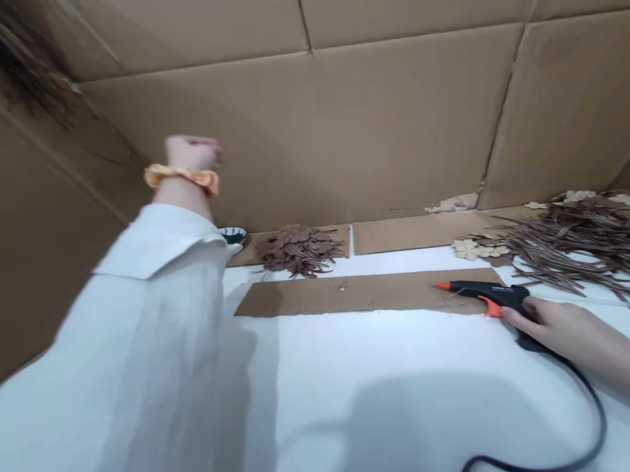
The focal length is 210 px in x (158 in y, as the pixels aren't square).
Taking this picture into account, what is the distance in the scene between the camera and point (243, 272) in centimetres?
48.5

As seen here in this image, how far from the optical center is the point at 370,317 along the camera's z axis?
29.9cm

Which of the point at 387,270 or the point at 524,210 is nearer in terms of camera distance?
the point at 387,270

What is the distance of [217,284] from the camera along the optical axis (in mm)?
214

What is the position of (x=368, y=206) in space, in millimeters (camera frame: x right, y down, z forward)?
(151, -110, 568)

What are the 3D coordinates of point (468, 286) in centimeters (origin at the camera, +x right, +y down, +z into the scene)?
(22.2, 9.8, 26.9)

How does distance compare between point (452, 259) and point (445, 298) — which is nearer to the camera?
point (445, 298)

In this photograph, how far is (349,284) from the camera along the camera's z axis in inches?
14.44

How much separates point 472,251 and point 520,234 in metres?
0.135

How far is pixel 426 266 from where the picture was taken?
36.0 centimetres

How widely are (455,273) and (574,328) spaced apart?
0.171 meters

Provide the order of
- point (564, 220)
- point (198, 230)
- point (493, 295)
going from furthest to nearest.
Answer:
point (564, 220) → point (493, 295) → point (198, 230)

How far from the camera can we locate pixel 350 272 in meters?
0.397

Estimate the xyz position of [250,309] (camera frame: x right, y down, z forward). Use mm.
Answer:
(-99, 158, 375)

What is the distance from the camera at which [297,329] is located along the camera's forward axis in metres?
0.315

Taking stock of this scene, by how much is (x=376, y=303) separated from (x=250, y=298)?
0.217 meters

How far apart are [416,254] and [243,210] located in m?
0.517

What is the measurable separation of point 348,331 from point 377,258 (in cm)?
18.7

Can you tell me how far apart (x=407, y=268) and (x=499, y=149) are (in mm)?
416

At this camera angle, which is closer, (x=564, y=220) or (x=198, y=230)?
(x=198, y=230)

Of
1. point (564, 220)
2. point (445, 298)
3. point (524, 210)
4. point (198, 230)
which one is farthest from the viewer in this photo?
point (524, 210)

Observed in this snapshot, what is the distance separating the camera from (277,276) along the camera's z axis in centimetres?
43.7

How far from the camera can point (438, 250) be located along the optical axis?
38.5 cm
